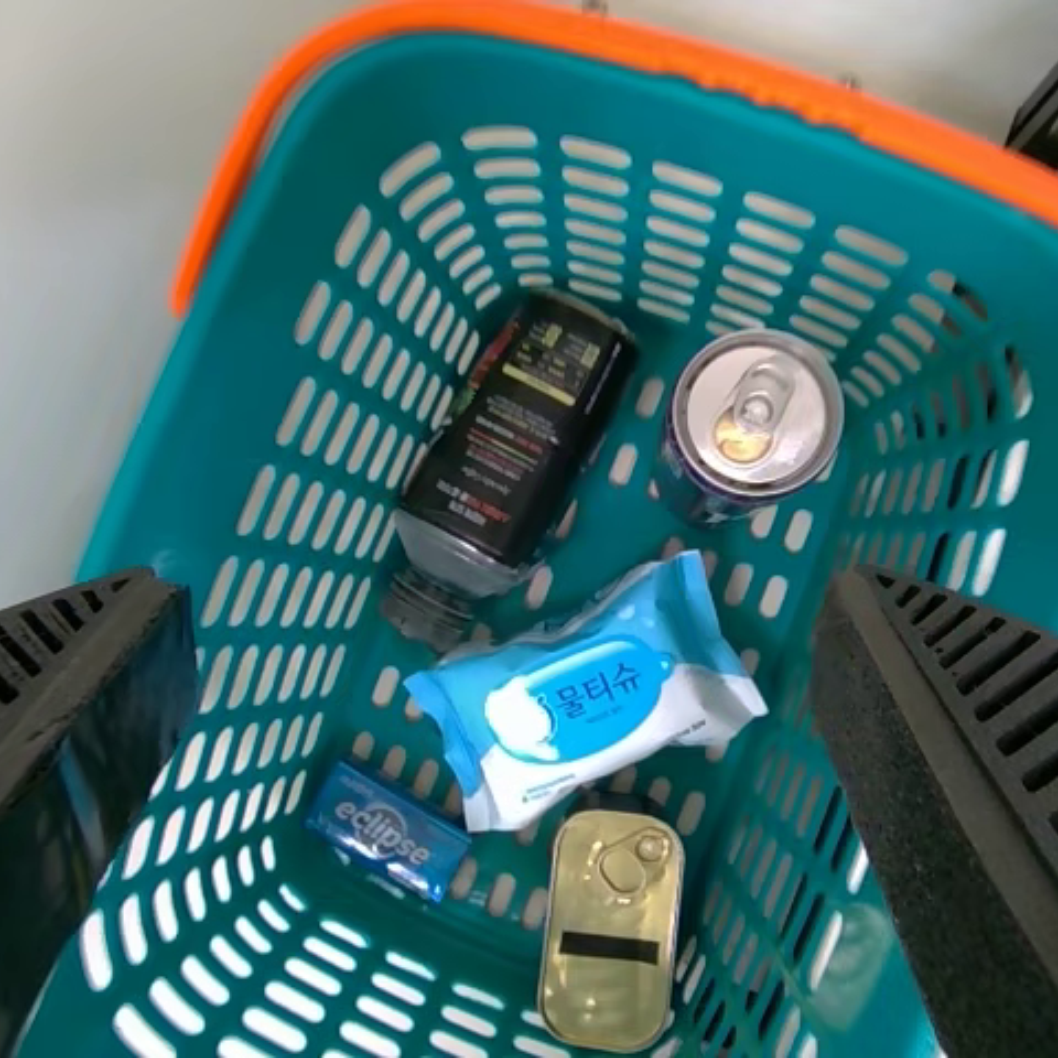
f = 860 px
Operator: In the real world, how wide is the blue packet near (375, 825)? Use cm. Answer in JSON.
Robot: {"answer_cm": 3.6}
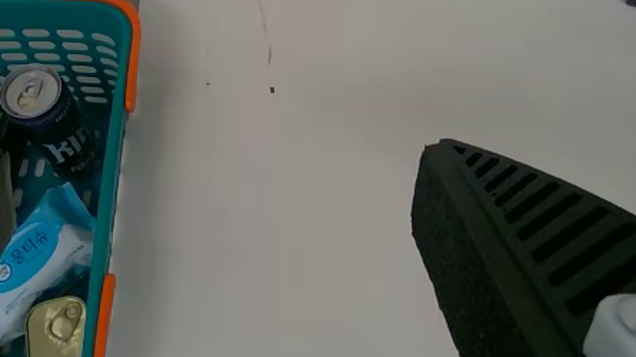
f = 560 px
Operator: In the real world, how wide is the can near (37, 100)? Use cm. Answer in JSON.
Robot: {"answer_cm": 4.9}
